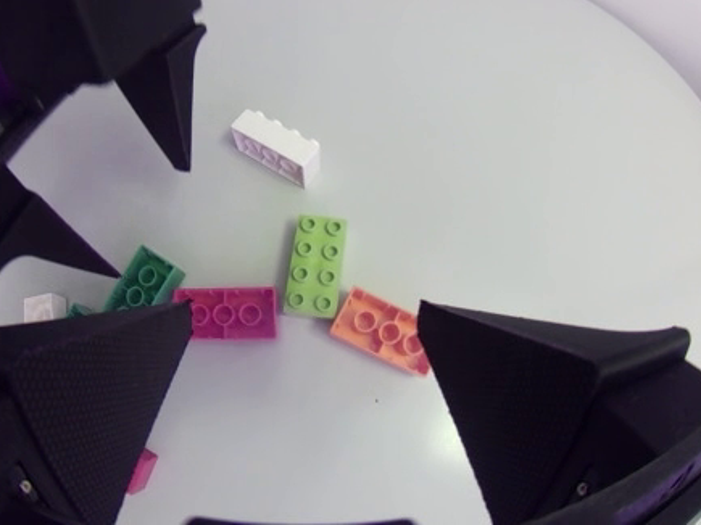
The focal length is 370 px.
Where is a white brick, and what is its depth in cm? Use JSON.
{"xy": [276, 148], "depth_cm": 23.9}
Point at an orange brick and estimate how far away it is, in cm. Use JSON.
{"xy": [376, 329], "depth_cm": 20.4}
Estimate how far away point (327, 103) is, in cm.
29.0
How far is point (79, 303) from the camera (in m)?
0.231
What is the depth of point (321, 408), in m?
0.201
